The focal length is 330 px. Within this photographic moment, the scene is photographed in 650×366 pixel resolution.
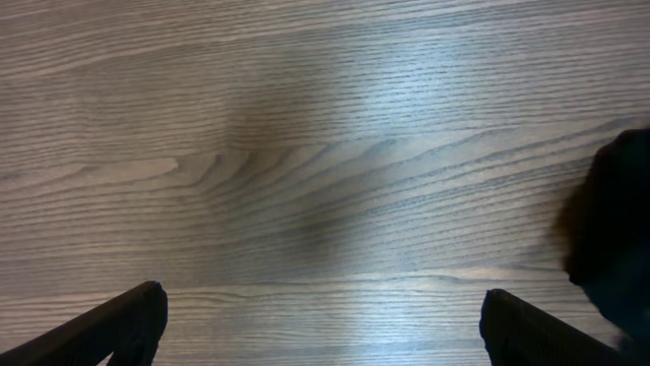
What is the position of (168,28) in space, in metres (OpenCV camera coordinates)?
(-0.127, -0.124, 0.262)

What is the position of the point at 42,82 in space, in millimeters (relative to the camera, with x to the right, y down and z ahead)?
(-240, -85, 276)

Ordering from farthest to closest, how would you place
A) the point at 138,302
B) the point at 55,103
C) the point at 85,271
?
1. the point at 85,271
2. the point at 55,103
3. the point at 138,302

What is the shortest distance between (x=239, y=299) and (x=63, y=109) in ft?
0.742

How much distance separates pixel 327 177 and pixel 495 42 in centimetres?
16.9

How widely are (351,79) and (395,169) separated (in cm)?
8.1

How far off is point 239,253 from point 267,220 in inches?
1.67

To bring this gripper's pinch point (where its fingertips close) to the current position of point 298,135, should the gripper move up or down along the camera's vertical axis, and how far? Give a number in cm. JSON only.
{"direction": "up", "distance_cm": 7.4}

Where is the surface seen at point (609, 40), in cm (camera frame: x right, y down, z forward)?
(21.6, -11.0, 24.9)

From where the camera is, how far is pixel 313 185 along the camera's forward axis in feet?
0.929

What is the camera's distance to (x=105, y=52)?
0.268m

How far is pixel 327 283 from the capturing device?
11.87 inches

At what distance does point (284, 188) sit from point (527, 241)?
216 mm

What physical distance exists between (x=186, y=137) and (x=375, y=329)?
243mm

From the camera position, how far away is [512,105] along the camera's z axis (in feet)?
0.860

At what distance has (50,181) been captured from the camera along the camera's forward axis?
294 mm

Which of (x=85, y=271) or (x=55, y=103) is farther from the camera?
(x=85, y=271)

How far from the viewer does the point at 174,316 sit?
1.038 ft

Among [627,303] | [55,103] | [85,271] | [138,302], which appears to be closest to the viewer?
[138,302]

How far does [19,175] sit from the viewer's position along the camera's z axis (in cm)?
29.4

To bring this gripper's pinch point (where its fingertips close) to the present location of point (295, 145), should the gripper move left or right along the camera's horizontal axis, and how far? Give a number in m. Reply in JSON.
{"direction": "left", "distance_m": 0.025}

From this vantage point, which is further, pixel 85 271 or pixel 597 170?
pixel 85 271

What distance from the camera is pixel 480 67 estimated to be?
0.845 ft

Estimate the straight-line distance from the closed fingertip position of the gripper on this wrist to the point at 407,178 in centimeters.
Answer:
19.9

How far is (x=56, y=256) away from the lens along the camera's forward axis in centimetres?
30.9

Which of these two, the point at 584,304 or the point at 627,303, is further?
the point at 584,304

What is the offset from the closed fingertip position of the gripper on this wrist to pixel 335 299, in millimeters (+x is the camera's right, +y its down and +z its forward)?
(9, 73, 209)
